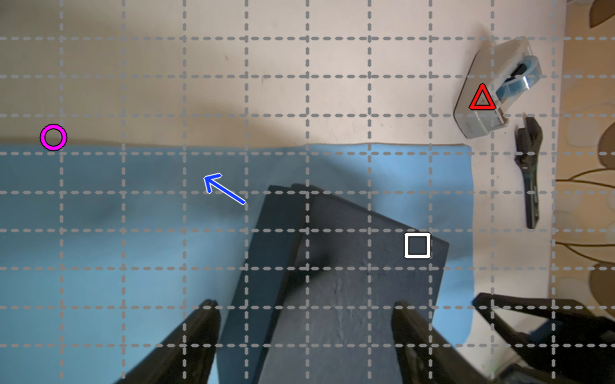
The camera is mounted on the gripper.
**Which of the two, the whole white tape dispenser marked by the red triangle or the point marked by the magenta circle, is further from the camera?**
the whole white tape dispenser marked by the red triangle

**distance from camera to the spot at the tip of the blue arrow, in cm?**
15.2 cm

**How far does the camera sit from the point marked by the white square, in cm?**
15.0 cm

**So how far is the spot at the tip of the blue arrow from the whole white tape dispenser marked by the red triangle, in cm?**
33.0 cm

